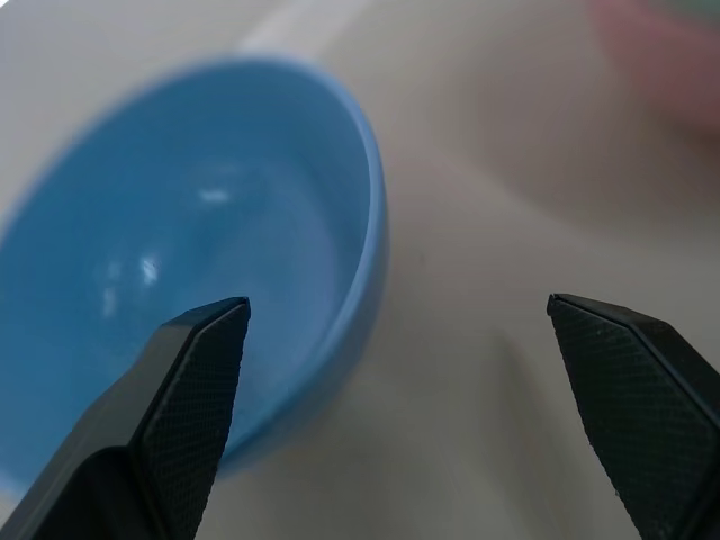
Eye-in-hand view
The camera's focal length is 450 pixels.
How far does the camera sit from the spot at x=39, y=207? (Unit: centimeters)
16.3
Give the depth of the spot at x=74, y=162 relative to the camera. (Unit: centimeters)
16.7
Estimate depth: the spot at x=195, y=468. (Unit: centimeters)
7.0
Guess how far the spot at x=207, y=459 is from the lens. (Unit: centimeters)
7.4
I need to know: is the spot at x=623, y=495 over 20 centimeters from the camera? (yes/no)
no
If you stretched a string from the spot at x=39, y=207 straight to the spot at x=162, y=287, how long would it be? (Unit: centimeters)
5.2
